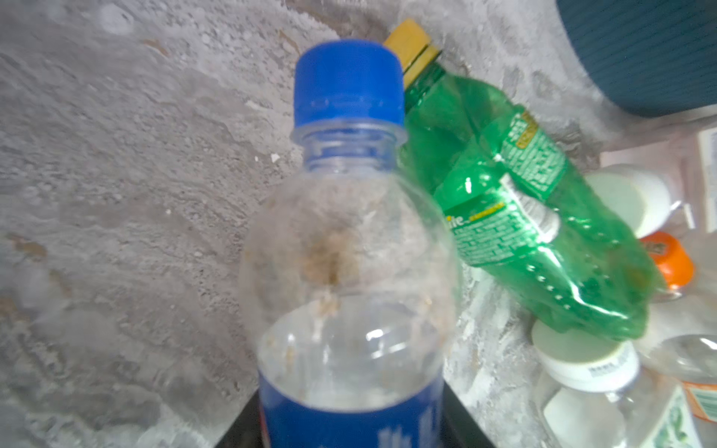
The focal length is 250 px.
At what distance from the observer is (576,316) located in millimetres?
109

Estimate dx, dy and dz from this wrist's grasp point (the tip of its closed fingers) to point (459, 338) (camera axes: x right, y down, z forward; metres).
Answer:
(0.062, 0.005, 0.047)

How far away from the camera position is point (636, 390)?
0.125m

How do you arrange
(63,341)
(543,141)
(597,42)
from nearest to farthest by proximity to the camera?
(63,341), (543,141), (597,42)

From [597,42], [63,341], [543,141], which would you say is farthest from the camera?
[597,42]

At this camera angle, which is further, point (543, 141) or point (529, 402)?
point (529, 402)

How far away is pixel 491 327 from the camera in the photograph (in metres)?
0.147

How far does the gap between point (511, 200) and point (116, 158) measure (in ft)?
0.482

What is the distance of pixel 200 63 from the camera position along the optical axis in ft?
0.330

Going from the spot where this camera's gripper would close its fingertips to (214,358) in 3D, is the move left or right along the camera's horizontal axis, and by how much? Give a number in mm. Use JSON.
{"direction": "left", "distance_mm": 56}

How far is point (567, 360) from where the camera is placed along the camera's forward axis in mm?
125

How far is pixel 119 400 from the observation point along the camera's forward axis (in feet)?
0.313

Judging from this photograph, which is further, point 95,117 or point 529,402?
point 529,402

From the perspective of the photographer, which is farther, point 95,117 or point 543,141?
point 543,141

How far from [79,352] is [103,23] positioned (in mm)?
113

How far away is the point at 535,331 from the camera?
146 millimetres

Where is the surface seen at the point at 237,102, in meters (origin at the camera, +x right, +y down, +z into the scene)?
(-0.047, -0.050, 0.105)

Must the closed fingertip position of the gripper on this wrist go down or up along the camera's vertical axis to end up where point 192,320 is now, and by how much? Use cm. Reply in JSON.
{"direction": "up", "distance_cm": 1.7}

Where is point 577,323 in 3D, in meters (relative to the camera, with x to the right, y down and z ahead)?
(0.103, 0.039, 0.114)

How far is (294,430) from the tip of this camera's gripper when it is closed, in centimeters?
3.8

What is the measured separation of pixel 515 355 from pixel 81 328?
0.212 meters

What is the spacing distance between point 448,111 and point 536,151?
0.048 meters

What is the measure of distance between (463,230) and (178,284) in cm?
11.8

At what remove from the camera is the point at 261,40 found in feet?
0.351

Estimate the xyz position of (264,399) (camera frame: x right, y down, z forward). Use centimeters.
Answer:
(-2.2, 4.0, 6.4)

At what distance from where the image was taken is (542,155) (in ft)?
0.372
